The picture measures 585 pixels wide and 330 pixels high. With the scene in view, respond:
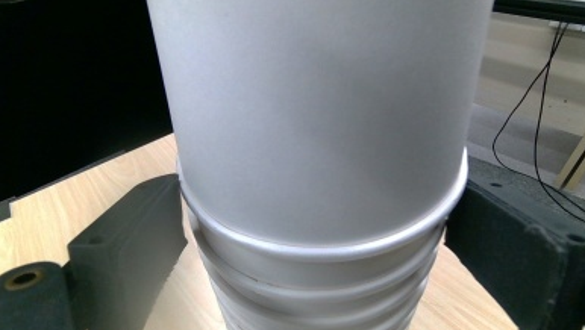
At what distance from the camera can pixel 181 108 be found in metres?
0.062

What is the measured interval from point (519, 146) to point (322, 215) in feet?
5.514

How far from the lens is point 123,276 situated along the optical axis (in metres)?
0.065

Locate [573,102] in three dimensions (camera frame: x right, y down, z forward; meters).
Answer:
(0.964, -0.216, 1.152)

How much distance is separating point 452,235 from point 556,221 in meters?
0.028

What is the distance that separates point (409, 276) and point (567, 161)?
5.355 ft

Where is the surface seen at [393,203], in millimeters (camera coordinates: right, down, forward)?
(19, 7, 63)

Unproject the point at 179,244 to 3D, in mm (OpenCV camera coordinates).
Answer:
(-32, 22, 90)

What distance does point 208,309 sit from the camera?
33.6 centimetres

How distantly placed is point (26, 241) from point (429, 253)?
0.526m

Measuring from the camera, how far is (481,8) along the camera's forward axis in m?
0.052

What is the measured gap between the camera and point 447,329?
0.309 metres

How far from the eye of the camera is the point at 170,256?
8.6 centimetres

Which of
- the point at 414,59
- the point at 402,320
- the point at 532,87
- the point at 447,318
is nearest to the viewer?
the point at 414,59

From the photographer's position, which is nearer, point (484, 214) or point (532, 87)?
point (484, 214)

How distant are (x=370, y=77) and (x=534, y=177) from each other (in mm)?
1635

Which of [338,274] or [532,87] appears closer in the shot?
[338,274]

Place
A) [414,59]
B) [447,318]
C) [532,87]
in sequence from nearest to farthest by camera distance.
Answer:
[414,59], [447,318], [532,87]

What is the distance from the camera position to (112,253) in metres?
0.062

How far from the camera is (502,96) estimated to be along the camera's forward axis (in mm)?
1286

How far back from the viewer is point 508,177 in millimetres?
1378

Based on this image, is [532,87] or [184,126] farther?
[532,87]

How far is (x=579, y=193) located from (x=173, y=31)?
1675 millimetres
